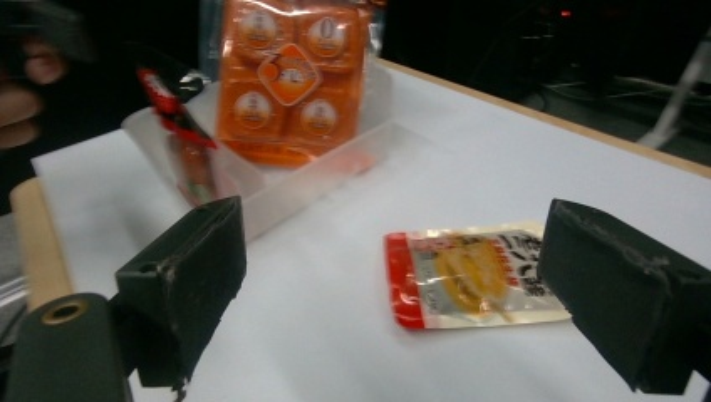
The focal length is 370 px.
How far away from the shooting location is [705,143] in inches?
54.84

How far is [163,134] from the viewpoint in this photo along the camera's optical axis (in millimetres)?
360

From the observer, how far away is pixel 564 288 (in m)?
0.08

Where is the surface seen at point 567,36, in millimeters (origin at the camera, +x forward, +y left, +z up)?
(1768, -1040, 804)

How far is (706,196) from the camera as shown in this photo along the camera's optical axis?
0.33 metres

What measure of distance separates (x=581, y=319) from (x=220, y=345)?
241 millimetres

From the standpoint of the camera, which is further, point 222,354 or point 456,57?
point 456,57

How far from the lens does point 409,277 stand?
265mm

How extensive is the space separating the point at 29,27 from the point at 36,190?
1.058 ft

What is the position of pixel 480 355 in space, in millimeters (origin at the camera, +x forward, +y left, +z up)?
(235, -82, -101)

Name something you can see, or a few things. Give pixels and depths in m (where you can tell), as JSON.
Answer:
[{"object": "clear tray", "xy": [277, 190]}, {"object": "small red packet", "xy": [180, 126], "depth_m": 0.289}, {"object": "pouch", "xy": [468, 277], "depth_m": 0.260}]

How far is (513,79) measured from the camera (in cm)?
158.5

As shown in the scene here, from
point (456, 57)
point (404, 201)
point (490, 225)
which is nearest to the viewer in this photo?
point (490, 225)

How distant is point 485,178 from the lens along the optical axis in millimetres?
372

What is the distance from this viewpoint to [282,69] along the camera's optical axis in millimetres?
368

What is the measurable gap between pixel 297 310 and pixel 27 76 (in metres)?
0.24

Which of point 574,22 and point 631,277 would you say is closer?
point 631,277

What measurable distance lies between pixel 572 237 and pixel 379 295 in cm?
21.2
